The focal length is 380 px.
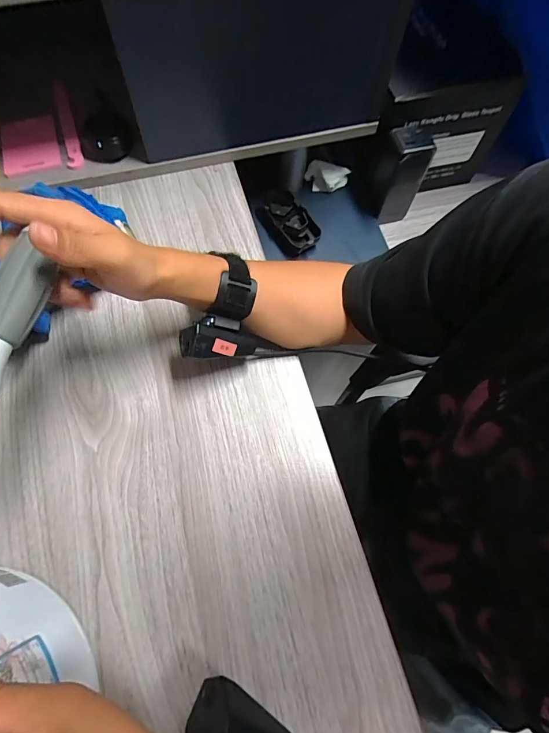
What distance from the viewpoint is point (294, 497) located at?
348mm

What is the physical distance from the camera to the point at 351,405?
614 mm

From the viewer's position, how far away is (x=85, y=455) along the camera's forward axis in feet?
1.153

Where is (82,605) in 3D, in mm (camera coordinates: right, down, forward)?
(-161, 198, 306)

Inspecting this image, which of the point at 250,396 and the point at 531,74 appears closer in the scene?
the point at 250,396

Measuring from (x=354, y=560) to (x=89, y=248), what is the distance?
32.0cm

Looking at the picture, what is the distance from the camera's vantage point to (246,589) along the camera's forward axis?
0.318m

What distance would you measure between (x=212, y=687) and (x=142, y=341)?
30.0 cm

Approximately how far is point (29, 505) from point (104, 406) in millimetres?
107

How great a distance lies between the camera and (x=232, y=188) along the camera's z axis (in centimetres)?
48.8

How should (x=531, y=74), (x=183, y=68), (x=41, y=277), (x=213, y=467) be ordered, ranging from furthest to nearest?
(x=531, y=74) → (x=183, y=68) → (x=213, y=467) → (x=41, y=277)

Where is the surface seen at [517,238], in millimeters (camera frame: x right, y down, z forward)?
(151, -79, 246)

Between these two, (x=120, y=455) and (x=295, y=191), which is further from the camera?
(x=295, y=191)

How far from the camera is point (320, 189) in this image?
62.5 centimetres

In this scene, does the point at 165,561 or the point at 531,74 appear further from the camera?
the point at 531,74

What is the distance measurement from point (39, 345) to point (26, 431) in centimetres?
9.4

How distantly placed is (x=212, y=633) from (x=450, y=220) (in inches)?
15.28

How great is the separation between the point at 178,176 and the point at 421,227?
1.240 feet

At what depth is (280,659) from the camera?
30.0cm

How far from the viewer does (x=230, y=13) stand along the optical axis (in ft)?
1.245

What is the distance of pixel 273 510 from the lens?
0.342 metres

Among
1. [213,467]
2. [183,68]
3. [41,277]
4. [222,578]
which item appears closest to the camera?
[41,277]

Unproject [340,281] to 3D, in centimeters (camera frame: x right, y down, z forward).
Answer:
(6.4, -8.4, 37.8)
